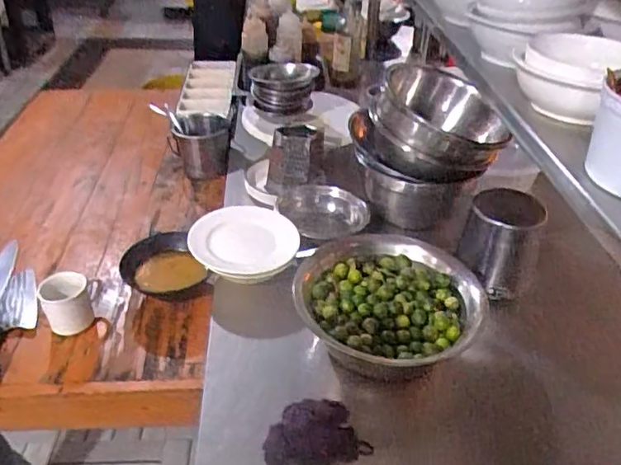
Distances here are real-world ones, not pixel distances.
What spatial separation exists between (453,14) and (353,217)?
499mm

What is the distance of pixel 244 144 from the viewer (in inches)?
54.36

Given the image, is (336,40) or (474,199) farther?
(336,40)

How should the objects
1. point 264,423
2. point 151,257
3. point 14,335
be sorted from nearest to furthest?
point 264,423 < point 14,335 < point 151,257

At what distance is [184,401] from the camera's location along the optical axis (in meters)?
0.88

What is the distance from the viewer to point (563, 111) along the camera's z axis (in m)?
0.79

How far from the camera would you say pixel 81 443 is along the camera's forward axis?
1483 mm

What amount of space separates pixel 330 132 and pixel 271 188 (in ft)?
0.73

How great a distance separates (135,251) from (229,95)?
2.068 ft

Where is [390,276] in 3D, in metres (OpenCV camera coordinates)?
(0.126, 0.070, 0.895)

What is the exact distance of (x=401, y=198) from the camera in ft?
3.48

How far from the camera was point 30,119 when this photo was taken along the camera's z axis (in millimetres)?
1660

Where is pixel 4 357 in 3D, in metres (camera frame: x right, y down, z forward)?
(-0.508, 0.208, 0.943)

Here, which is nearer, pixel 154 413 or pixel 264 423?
pixel 264 423

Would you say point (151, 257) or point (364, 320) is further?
point (151, 257)

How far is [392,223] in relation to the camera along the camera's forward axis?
3.616ft

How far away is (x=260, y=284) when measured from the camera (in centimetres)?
99.0

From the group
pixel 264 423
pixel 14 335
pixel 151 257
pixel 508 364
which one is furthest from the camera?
pixel 151 257

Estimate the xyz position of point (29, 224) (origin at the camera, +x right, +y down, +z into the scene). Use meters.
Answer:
(-0.576, -0.016, 1.164)

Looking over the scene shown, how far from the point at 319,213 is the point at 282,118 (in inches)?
10.20

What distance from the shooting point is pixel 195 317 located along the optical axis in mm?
1000

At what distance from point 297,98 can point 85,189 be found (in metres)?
0.58

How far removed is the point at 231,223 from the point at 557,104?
0.56 metres
